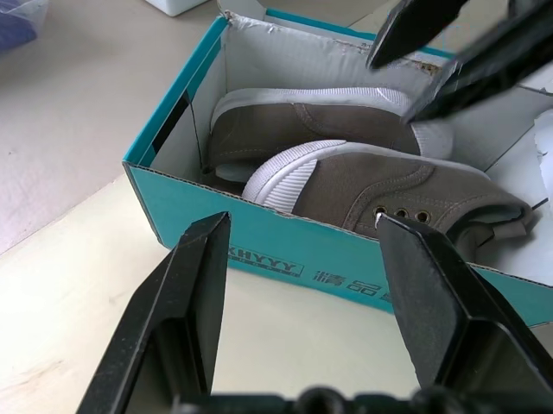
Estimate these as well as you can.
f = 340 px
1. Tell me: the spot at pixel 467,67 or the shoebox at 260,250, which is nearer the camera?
the spot at pixel 467,67
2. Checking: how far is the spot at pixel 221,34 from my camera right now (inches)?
8.4 inches
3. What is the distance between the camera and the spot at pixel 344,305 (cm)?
21.5 centimeters
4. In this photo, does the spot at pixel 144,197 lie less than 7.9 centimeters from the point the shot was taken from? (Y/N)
N
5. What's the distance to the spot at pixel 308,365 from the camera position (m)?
0.194 meters
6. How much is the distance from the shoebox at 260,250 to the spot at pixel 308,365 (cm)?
7.3 centimeters
